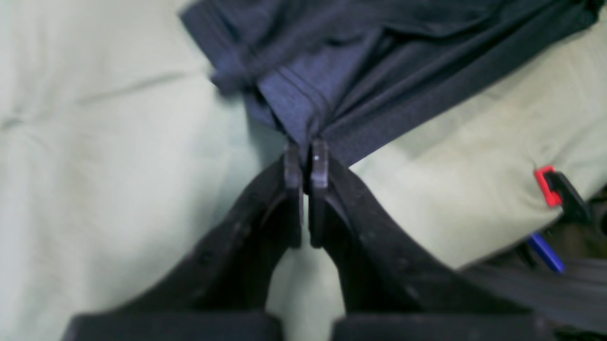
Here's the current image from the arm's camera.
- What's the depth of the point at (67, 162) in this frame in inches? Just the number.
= 6.8
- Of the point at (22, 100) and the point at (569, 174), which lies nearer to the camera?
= point at (22, 100)
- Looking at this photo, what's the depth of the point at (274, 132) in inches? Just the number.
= 7.7
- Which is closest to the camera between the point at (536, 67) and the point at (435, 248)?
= point at (435, 248)
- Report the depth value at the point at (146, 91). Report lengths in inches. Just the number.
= 7.3
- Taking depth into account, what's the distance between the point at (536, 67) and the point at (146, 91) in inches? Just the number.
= 13.4
